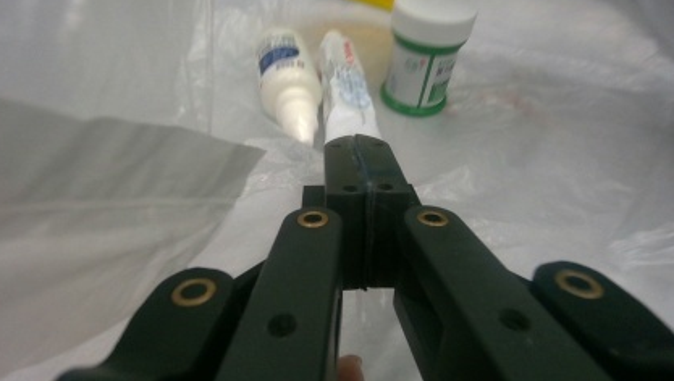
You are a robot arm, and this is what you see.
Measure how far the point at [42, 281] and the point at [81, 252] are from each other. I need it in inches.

0.6

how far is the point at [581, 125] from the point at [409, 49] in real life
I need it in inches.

4.4

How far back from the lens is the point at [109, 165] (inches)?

6.4

